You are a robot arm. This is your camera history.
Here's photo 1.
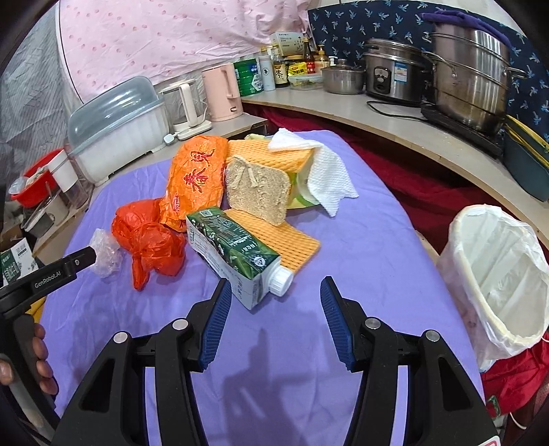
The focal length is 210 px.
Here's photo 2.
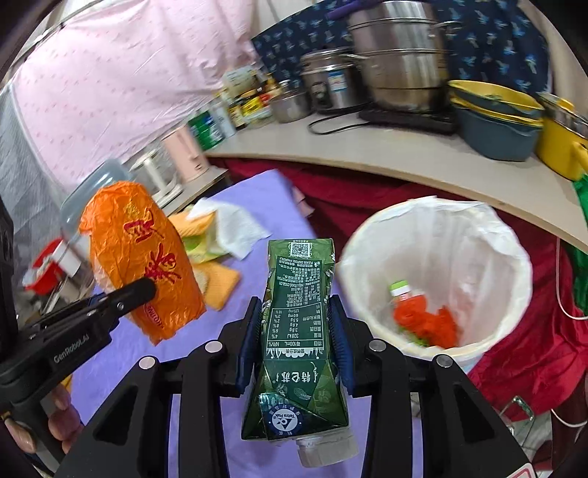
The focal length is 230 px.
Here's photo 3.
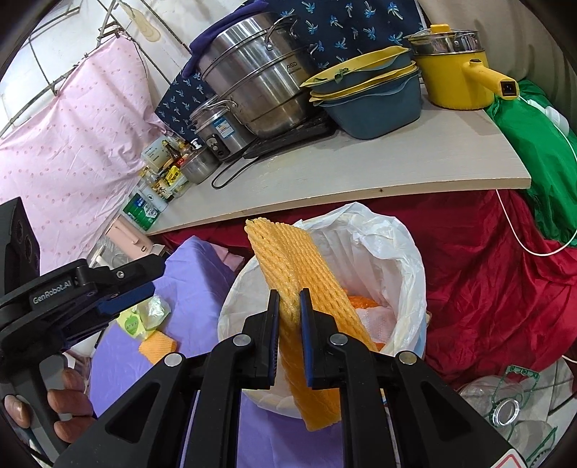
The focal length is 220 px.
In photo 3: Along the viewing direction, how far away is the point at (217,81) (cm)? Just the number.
42.6
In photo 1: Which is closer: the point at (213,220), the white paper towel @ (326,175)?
point at (213,220)
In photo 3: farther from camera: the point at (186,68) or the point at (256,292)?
point at (186,68)
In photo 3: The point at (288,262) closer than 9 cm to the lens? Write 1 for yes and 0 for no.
0
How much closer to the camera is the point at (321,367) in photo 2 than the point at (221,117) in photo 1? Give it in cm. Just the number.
68.0
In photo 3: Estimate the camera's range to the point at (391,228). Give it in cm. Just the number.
22.6
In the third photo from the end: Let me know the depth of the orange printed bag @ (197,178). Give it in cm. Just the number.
26.0
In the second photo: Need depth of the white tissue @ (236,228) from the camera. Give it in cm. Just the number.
37.6
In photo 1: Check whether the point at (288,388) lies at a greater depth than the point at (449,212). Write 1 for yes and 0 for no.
0
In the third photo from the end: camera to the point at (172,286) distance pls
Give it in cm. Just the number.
22.8
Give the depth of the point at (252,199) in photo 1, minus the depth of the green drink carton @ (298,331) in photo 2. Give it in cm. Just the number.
17.4
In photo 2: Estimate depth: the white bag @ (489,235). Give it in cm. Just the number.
23.2
